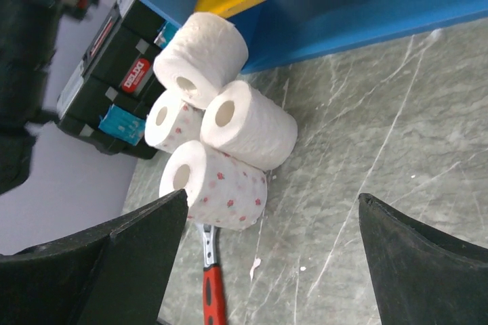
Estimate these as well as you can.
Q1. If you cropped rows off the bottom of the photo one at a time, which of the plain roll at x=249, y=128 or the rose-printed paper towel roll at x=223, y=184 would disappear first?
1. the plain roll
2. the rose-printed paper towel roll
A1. 2

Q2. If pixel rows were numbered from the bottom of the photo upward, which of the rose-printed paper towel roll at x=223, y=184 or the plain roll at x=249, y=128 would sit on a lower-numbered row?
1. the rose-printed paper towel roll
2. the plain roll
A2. 1

